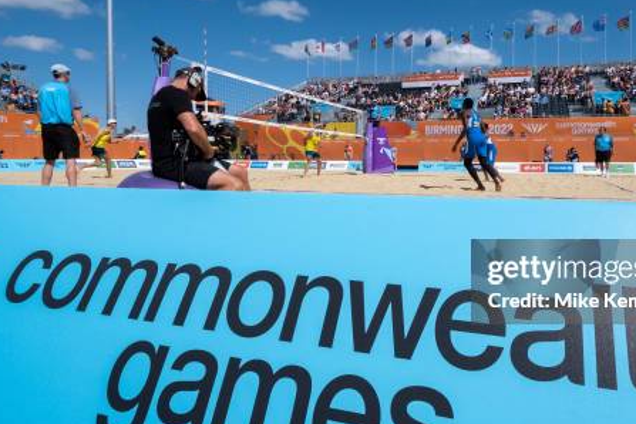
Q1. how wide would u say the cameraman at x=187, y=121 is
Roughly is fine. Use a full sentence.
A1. Width-wise, the cameraman at x=187, y=121 comes in at 0.5 m.

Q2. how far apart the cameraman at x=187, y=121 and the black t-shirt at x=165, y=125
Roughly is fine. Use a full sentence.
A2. The 3D distance between the cameraman at x=187, y=121 and the black t-shirt at x=165, y=125 comes to 0.3 m.

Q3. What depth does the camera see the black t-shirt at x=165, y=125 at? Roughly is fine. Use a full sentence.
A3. The distance between the camera and the black t-shirt at x=165, y=125 comes out to 4.6 m.

